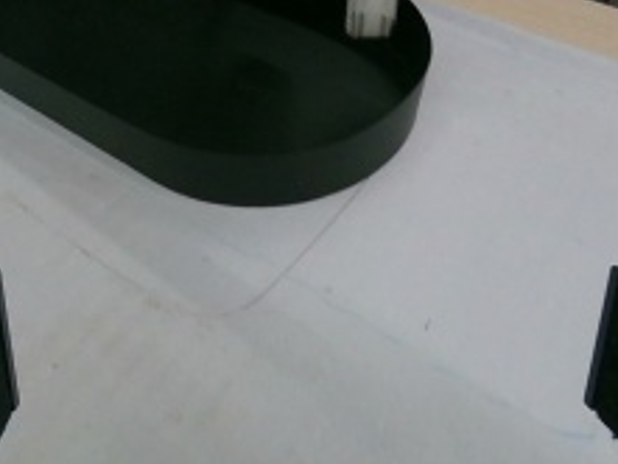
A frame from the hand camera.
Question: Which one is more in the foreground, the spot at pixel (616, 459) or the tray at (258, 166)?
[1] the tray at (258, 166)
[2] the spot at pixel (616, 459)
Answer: [2]

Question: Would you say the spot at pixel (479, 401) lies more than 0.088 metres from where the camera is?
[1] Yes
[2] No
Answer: [1]

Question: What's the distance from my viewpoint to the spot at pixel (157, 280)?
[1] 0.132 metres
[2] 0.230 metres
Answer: [2]

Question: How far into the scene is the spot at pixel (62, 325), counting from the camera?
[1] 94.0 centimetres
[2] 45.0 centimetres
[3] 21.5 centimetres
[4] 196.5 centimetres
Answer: [3]

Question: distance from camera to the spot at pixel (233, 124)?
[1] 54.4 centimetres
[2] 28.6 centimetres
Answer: [2]

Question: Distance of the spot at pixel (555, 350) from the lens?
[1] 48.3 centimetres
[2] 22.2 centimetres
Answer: [2]

